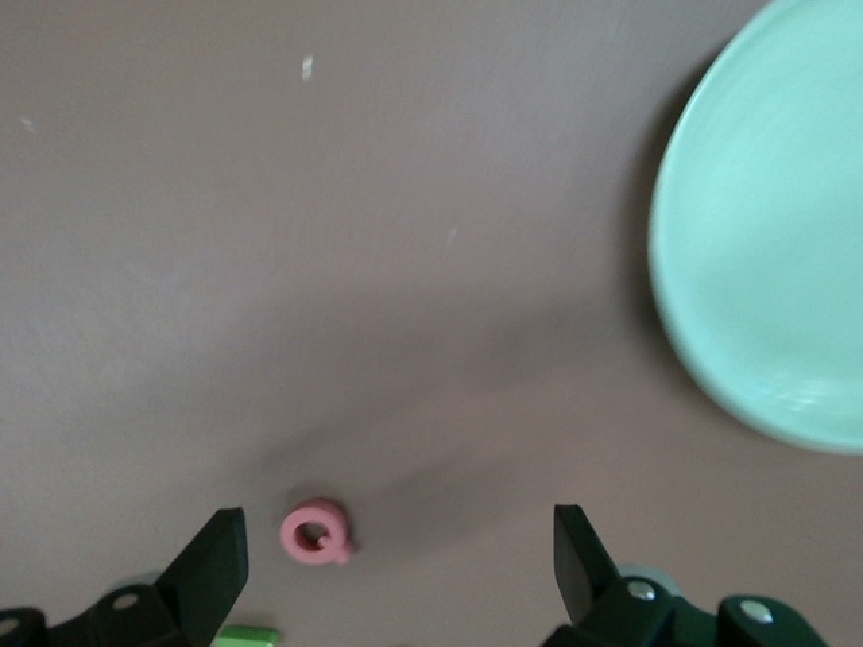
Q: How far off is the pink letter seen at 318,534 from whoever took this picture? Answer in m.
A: 0.269
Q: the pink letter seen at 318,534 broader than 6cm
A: No
